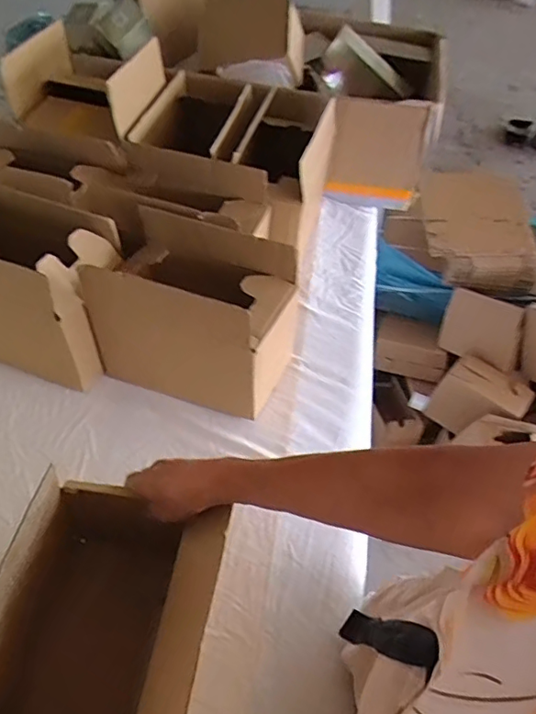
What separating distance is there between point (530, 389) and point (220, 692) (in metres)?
1.036

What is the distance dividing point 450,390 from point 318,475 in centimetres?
100.1

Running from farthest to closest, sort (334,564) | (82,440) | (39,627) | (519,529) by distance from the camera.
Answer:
(82,440) → (334,564) → (39,627) → (519,529)

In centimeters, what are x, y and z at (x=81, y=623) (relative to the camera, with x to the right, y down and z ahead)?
(-19.6, 28.0, 56.4)

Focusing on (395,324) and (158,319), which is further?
(395,324)

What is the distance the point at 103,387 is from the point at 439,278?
3.158 ft

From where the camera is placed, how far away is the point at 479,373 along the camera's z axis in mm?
1296

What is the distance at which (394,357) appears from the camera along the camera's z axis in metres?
1.450

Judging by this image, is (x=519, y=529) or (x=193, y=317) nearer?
(x=519, y=529)

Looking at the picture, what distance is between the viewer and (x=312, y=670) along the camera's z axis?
590 millimetres

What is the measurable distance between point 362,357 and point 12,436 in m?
0.535

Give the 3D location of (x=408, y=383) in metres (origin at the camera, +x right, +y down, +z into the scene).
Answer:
(0.389, 0.072, 1.484)

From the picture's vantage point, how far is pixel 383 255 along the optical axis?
1.428 m

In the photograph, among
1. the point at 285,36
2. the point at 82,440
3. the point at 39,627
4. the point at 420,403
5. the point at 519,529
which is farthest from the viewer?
the point at 420,403

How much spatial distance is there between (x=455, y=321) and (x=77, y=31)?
1.052 meters

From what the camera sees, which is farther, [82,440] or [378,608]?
[82,440]

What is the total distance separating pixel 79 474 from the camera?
715 mm

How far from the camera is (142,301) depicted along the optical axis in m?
0.650

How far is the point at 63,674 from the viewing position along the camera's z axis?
0.546 meters

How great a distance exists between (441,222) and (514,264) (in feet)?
0.666

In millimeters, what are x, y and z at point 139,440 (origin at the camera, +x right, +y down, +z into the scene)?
(-178, 115, 743)

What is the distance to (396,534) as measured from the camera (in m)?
0.386

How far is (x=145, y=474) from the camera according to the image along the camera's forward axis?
51.4cm
